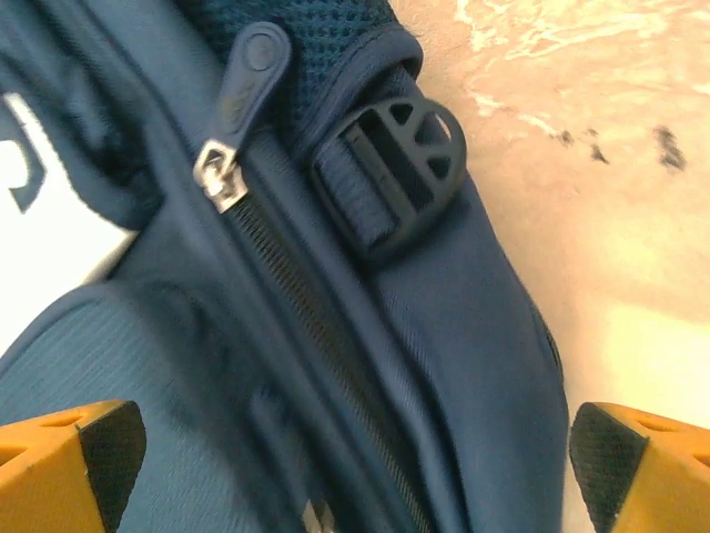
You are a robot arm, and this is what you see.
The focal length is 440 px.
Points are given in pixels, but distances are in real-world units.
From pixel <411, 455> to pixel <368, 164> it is 2.7 inches.
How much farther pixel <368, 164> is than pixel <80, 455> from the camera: 0.9 inches.
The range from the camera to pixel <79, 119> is 4.5 inches.
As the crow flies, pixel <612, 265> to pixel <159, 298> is 4.7 inches.
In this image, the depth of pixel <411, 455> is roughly 4.0 inches.
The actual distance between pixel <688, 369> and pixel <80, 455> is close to 5.6 inches.
